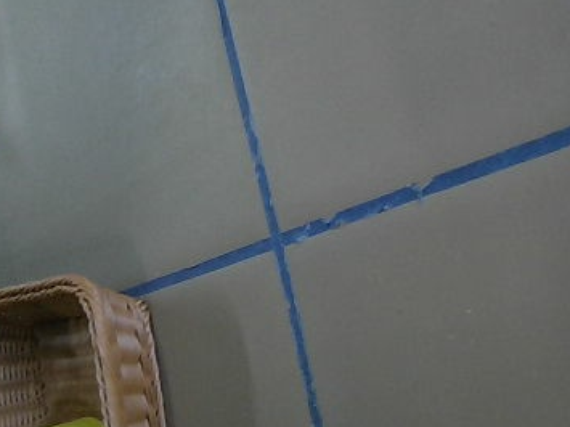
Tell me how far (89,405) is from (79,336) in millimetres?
64

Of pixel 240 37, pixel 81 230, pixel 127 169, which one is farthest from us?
pixel 81 230

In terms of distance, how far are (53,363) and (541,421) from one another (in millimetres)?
499

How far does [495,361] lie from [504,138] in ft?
0.417

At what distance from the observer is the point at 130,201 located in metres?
0.655

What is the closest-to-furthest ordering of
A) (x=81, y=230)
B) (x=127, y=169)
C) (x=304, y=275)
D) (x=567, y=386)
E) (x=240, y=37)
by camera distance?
(x=567, y=386) < (x=304, y=275) < (x=240, y=37) < (x=127, y=169) < (x=81, y=230)

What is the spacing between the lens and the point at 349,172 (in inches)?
19.10

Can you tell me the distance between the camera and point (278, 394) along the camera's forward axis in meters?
0.540

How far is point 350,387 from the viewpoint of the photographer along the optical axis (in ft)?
1.617

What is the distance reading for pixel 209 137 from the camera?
57.9cm

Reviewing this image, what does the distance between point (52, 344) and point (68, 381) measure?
0.042 metres

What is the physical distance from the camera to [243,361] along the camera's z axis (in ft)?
1.852

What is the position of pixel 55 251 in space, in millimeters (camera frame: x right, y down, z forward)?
(-223, 37, 746)

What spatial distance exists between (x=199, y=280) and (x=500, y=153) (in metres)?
0.279

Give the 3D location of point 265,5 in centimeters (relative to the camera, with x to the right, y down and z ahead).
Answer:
(-1.4, -14.9, 53.0)

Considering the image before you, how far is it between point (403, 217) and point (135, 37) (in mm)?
309

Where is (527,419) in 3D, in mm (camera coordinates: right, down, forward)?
(134, 115, 405)

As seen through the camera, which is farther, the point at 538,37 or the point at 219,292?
the point at 219,292

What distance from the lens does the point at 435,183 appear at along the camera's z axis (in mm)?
439

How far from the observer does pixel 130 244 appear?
25.90 inches

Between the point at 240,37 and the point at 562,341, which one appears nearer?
the point at 562,341

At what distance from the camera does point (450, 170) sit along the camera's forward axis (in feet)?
1.417

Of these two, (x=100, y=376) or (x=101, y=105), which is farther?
(x=101, y=105)
